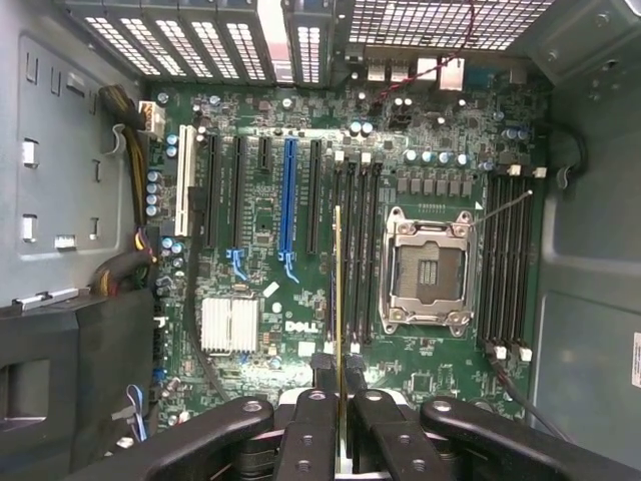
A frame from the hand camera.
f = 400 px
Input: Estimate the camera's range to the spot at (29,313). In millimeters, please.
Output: Around 194 millimeters
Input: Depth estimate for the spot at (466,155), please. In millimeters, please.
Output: Around 318 millimeters
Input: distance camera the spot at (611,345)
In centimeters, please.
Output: Around 24.2 centimeters
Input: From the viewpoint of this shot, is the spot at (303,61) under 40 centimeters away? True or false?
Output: True
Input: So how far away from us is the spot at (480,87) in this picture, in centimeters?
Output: Around 31.6 centimeters
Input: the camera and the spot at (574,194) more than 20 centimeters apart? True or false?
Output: True
